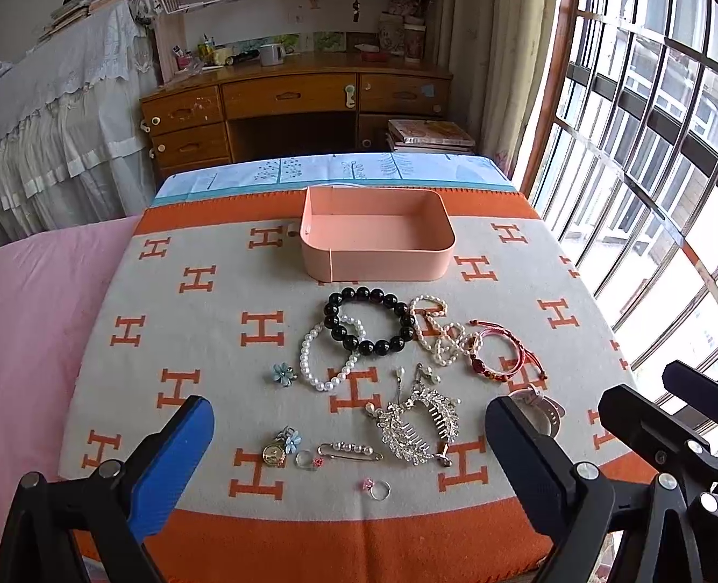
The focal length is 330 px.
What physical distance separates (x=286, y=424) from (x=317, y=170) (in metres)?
0.441

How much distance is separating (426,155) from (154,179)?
1275 millimetres

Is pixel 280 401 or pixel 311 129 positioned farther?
pixel 311 129

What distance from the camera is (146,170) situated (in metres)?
1.182

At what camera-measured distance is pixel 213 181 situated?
1.766 feet

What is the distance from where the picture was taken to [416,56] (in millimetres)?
1099

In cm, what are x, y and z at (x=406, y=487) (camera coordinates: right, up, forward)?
(4.0, -15.9, 23.3)

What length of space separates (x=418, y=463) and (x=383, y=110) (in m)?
1.177

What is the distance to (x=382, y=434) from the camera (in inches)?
10.44

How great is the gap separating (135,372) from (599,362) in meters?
0.525

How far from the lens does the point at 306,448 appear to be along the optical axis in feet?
0.832

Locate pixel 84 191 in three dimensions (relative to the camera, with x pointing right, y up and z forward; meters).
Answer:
(-1.193, 0.461, 1.032)

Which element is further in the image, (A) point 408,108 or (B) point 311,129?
(B) point 311,129

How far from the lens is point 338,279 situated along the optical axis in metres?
0.377

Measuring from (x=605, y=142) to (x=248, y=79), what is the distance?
1148 millimetres

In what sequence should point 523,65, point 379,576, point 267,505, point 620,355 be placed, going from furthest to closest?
point 523,65 > point 620,355 > point 267,505 > point 379,576

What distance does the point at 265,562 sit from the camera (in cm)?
18.5

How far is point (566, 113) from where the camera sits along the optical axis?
2.600 ft

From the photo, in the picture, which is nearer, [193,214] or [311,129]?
[193,214]

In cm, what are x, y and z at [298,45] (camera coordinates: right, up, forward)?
(-27.8, 121.1, 127.1)

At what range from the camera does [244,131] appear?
1.222 meters

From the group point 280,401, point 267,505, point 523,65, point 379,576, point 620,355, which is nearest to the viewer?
point 379,576

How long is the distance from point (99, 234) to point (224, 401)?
69.2 cm
